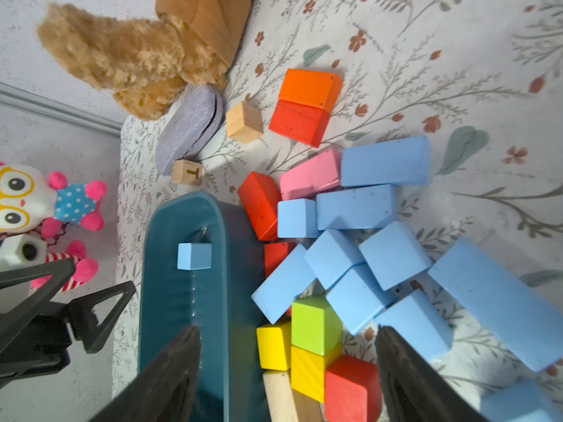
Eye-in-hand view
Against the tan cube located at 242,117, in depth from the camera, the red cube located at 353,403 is closer.
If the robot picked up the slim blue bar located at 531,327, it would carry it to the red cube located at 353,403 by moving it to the left in the frame.
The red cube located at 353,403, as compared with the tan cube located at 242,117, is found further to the right in the image.
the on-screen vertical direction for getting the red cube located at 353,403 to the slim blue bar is up
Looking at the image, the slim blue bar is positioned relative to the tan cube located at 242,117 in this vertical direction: down.
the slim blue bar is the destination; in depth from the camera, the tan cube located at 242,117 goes closer
